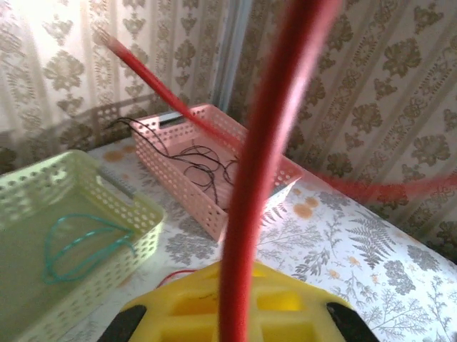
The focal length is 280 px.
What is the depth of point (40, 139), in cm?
51.2
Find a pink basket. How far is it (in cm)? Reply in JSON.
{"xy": [178, 137], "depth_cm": 64.5}
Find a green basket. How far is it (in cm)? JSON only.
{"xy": [68, 183], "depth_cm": 46.6}
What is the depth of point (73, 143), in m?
0.572
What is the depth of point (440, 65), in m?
0.501
